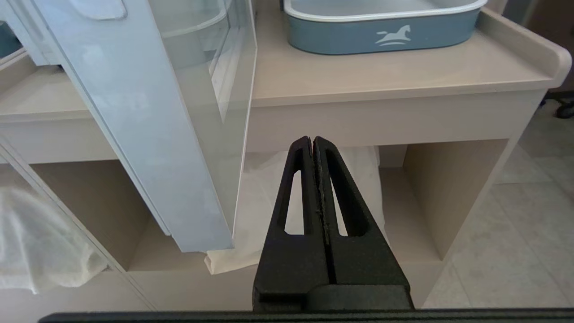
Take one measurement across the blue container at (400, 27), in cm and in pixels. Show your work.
Actual span ≈ 31.1 cm
Edges: (289, 27), (474, 27)
Apparent span = 474 − 289 = 185 px
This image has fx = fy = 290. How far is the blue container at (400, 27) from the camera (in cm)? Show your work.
Depth = focal length × actual span ÷ apparent span = 290 × 31.1 ÷ 185 = 48.8 cm
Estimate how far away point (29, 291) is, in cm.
82.8
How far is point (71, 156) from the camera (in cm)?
48.5
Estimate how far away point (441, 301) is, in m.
1.03
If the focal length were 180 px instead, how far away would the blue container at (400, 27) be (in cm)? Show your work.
Depth = focal length × actual span ÷ apparent span = 180 × 31.1 ÷ 185 = 30.3 cm
